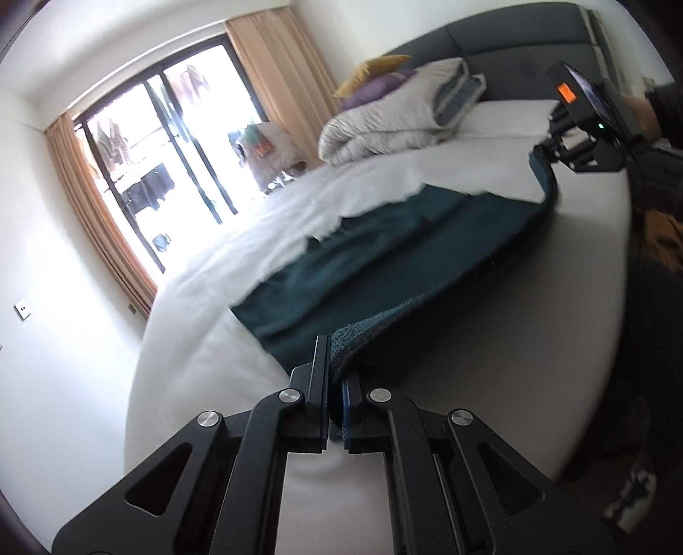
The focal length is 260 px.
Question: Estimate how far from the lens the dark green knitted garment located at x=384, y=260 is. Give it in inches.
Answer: About 15.7 inches.

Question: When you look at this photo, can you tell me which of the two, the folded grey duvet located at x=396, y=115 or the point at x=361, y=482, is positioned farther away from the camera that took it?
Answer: My answer is the folded grey duvet located at x=396, y=115.

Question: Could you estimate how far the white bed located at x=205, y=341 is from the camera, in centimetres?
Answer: The camera is 42.8 centimetres from the white bed located at x=205, y=341.

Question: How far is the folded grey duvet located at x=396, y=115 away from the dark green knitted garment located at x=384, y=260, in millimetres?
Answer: Roughly 988 millimetres.

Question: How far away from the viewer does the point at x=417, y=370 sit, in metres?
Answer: 0.227 metres from the camera.

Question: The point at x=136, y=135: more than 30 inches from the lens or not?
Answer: Yep

